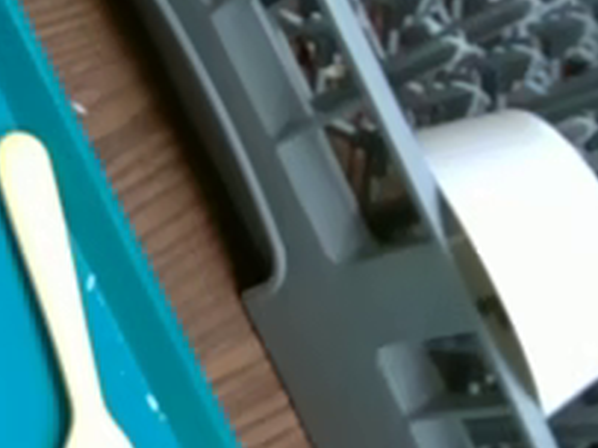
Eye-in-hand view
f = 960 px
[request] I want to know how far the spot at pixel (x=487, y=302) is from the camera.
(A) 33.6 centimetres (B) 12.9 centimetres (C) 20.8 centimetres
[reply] (A)
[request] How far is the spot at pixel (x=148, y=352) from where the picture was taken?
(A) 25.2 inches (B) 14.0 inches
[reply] (B)
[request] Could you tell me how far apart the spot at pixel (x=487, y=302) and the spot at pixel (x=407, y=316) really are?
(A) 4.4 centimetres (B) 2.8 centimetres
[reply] (B)
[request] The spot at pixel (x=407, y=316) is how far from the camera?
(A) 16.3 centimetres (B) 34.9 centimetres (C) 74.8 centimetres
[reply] (B)
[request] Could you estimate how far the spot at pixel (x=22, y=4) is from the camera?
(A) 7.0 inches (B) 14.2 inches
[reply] (B)
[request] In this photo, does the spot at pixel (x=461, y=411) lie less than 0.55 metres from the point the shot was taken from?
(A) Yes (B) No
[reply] (A)
